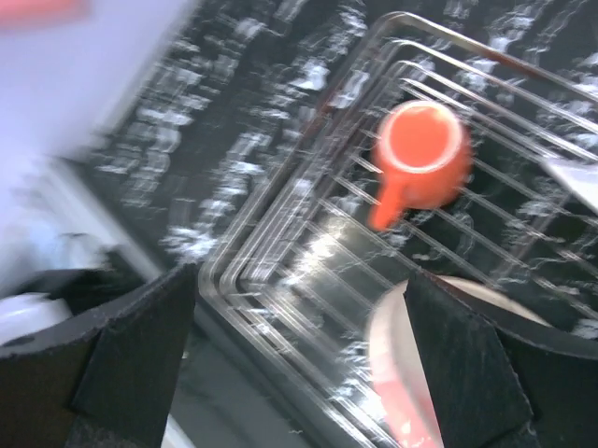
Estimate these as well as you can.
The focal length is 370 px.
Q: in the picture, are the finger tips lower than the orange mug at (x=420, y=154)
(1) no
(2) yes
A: 2
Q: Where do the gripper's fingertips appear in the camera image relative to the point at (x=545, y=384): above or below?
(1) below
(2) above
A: 2
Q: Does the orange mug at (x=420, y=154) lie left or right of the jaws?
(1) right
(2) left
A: 1
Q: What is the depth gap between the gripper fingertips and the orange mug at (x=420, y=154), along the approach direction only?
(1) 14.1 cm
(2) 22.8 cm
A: 1
